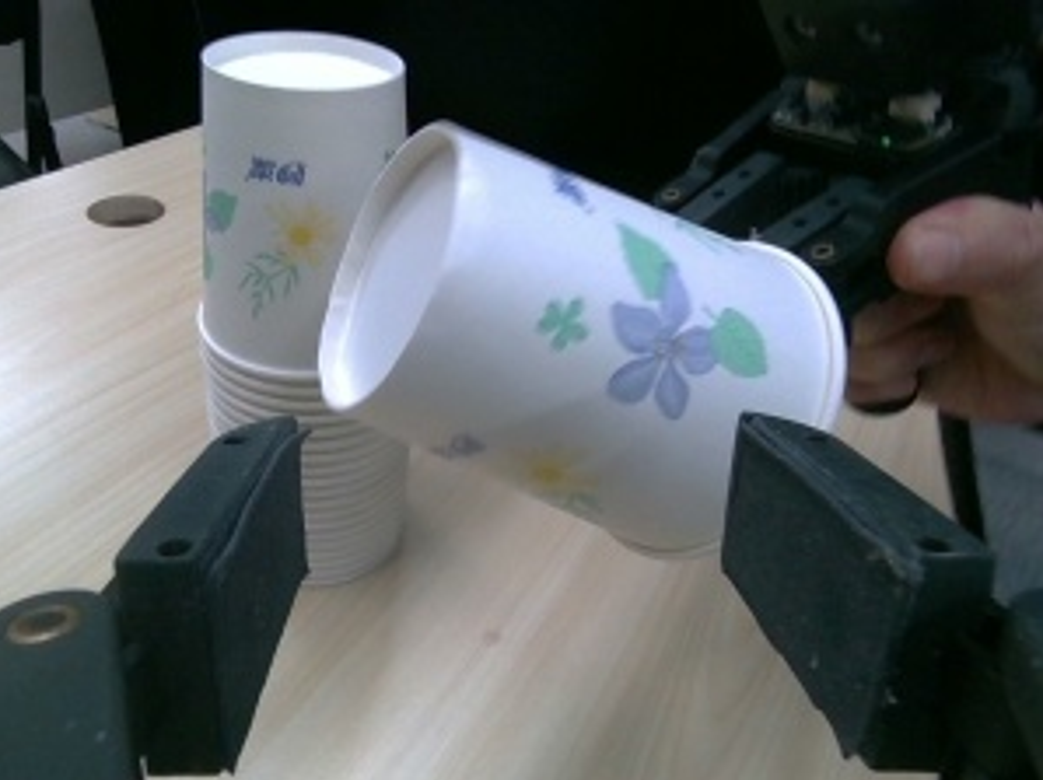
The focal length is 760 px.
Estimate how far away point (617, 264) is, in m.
0.135
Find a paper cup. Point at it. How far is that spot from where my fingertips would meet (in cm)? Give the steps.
Where the fingertips would meet: pixel (509, 470), depth: about 11.4 cm
Paper cup: pixel (561, 334), depth: about 13.3 cm
Forward = object depth - fingertip depth = 13.3 - 11.4 = 1.9 cm
Right of the fingertips: about 1.1 cm
Down from the fingertips: about -2.3 cm
Straight-line distance = sqrt(forward^2 + right^2 + down^2) = sqrt(1.9^2 + 1.1^2 + (-2.3)^2) = 3.2 cm
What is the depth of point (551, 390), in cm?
13.7
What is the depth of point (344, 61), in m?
0.207
